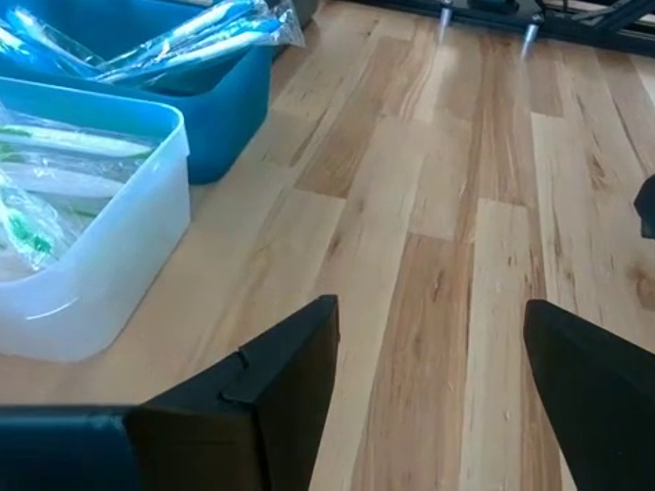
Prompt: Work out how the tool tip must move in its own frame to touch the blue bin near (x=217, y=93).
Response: Left: 11.2 cm, up: 5.2 cm, forward: 17.4 cm.

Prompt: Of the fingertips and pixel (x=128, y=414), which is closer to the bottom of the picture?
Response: Pixel (x=128, y=414).

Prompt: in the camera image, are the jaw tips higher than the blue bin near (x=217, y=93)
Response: No.

